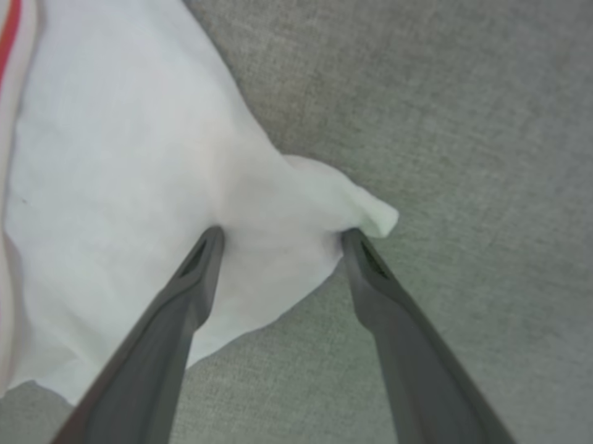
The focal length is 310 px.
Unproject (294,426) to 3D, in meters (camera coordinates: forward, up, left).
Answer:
(0.128, -0.088, 0.001)

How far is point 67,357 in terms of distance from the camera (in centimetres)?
11.2

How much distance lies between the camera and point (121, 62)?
7.6 cm

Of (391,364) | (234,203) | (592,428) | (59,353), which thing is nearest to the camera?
(391,364)

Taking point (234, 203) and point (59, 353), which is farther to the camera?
point (59, 353)

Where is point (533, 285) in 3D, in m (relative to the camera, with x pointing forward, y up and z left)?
(0.109, -0.022, -0.084)

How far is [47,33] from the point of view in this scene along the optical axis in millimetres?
72

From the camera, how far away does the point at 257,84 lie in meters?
0.081

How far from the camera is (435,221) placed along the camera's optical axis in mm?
98

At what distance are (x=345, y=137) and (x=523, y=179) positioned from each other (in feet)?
0.190

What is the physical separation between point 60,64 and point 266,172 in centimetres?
6.3

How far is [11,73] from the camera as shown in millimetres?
74

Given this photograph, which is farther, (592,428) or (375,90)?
(592,428)

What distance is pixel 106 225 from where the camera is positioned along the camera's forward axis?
3.61 inches

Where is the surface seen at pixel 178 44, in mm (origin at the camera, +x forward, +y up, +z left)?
(76, 47, 31)

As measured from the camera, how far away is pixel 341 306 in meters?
0.107

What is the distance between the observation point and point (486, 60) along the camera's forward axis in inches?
3.29

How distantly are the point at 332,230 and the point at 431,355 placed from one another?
45mm

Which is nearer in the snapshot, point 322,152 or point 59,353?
point 322,152

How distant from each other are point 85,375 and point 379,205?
5.25 inches

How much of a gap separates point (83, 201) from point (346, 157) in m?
0.082

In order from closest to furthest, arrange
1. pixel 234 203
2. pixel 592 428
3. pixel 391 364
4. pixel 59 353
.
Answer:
1. pixel 391 364
2. pixel 234 203
3. pixel 59 353
4. pixel 592 428

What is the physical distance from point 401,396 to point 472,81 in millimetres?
84
